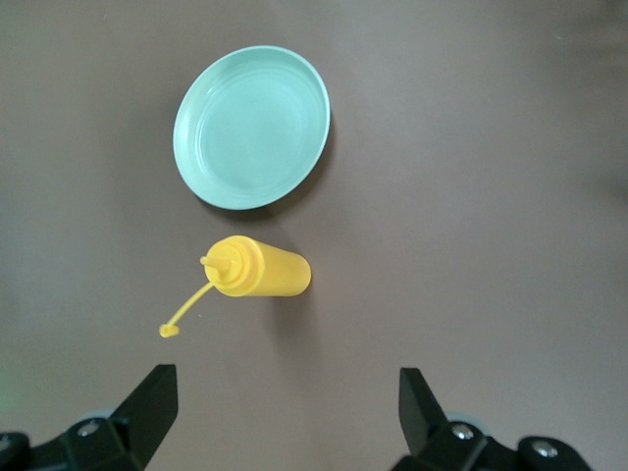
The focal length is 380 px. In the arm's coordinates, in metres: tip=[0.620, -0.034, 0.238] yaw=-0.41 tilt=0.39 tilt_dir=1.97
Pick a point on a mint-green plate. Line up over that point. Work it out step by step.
Mint-green plate: at (252, 126)
Spot straight below the gripper: (369, 326)
Offset right in the picture ≈ -0.133 m
Offset up in the picture ≈ 0.236 m
Picture right, in the arm's axes = (cos(yaw), sin(yaw)) = (cos(-0.41), sin(-0.41)) = (0.917, -0.399)
Picture up, in the arm's axes = (-sin(yaw), cos(yaw)) = (0.399, 0.917)
Move = offset right × picture right + offset up × picture up = -0.133 × (0.917, -0.399) + 0.236 × (0.399, 0.917) = (-0.028, 0.269) m
Target = tip + move = (0.620, -0.034) + (-0.028, 0.269) = (0.592, 0.235) m
Length of the move = √((-0.028)² + 0.269²) = 0.270 m
Lined up already (within 0.02 m)? 0.270 ≥ 0.02, so no
